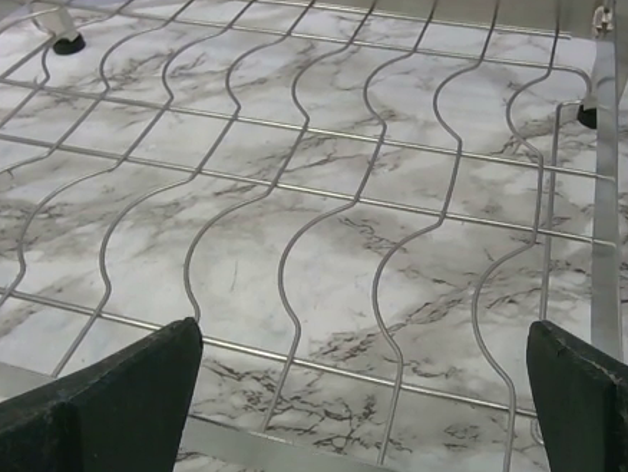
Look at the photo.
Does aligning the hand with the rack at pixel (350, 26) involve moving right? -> no
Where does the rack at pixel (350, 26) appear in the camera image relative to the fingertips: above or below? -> above
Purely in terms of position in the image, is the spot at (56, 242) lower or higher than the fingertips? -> higher
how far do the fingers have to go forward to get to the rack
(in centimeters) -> 33.8
